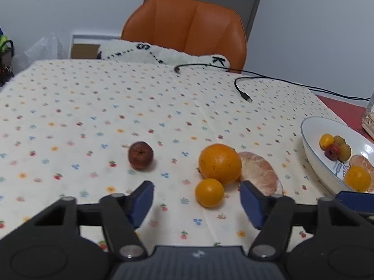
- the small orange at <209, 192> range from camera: 18 centimetres.
